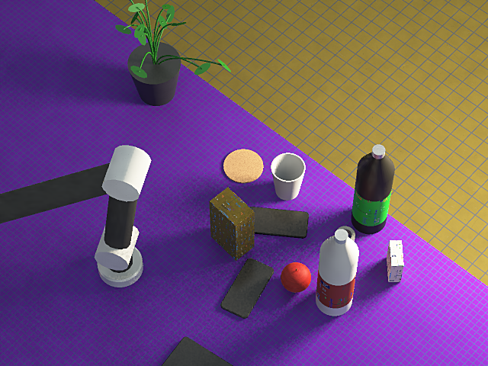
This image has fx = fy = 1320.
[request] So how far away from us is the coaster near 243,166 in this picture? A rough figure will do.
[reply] 3.4 m
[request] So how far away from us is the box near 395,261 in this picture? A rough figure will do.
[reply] 3.1 m
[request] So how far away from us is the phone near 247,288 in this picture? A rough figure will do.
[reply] 3.2 m
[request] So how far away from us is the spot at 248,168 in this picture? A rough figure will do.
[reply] 3.4 m
